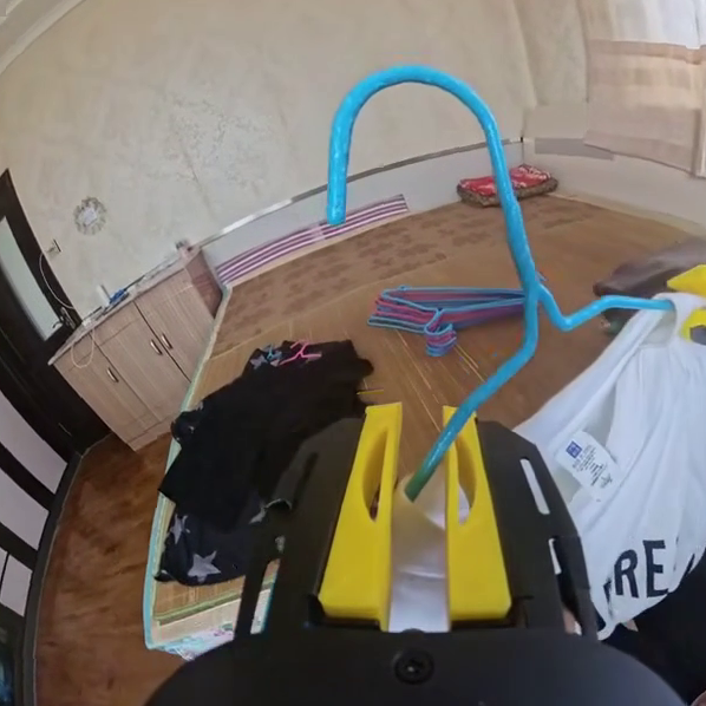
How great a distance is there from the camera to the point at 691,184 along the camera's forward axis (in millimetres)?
976

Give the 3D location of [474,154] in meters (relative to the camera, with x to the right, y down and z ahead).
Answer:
(0.819, -1.522, 2.177)

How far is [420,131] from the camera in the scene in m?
2.08

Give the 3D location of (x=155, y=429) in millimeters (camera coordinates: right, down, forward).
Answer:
(-1504, 506, 2276)

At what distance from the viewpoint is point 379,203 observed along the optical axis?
7.463 feet

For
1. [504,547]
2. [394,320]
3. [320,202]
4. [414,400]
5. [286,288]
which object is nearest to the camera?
[504,547]

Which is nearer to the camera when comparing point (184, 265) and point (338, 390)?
point (338, 390)

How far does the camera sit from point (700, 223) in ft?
3.24

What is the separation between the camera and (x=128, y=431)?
7.337 feet

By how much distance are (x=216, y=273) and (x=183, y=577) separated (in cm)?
209.7

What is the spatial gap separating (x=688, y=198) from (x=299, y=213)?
232.7cm

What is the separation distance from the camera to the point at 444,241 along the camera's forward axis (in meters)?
1.66

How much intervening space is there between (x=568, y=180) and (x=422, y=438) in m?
2.24

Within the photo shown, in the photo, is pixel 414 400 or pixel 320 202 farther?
pixel 320 202

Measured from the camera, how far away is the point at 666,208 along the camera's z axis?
1167 millimetres

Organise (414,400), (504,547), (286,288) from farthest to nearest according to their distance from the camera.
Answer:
(286,288) → (414,400) → (504,547)

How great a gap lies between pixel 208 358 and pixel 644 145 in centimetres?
249.2

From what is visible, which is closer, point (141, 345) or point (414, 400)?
point (414, 400)

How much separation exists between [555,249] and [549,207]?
0.74m

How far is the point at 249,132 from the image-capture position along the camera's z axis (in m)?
1.93

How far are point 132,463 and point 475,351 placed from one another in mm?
2597

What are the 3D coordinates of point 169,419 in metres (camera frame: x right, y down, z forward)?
(-1.354, 0.433, 2.254)

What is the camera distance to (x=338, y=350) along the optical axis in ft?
3.29
